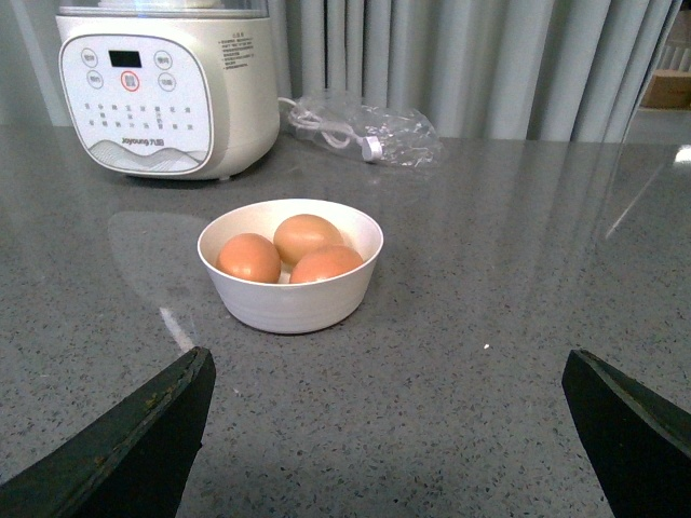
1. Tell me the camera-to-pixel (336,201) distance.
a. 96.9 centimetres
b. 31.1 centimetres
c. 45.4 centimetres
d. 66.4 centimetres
c
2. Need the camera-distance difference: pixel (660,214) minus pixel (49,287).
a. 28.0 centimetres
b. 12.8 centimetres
b
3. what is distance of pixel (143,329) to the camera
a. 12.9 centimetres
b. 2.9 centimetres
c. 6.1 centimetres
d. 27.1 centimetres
d
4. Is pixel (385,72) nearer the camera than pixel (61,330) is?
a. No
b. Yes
a
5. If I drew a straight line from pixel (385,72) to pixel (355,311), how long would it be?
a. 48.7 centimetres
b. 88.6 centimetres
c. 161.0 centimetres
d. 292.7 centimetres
a
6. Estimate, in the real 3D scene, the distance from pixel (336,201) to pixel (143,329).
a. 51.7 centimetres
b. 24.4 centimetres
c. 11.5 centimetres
b
